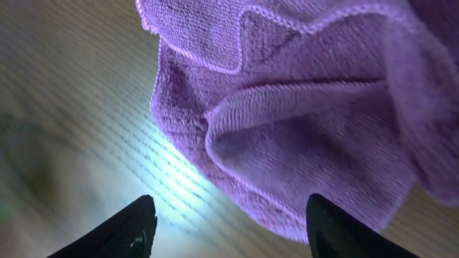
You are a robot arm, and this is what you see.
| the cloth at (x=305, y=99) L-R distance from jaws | right: 1.6 inches |
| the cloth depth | 4.8 inches |
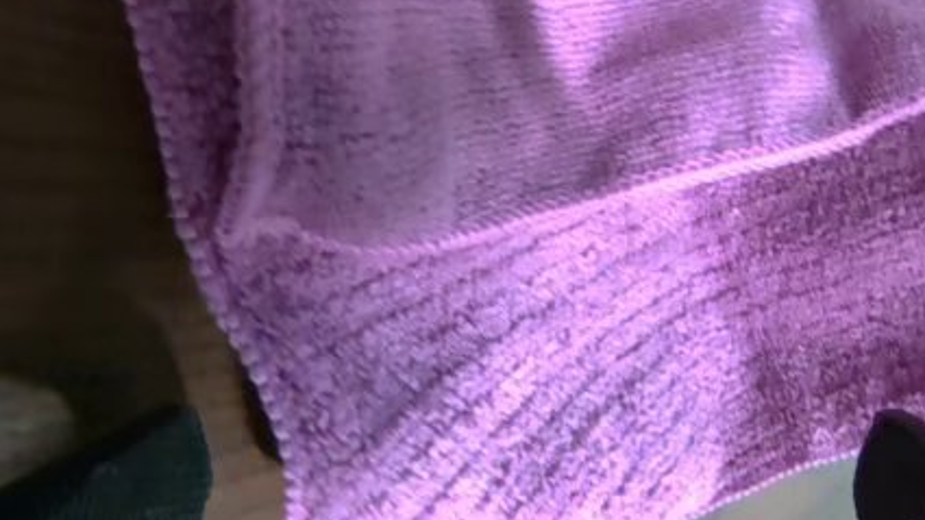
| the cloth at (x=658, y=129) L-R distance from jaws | right: 1.1 inches |
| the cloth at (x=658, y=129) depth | 5.8 inches |
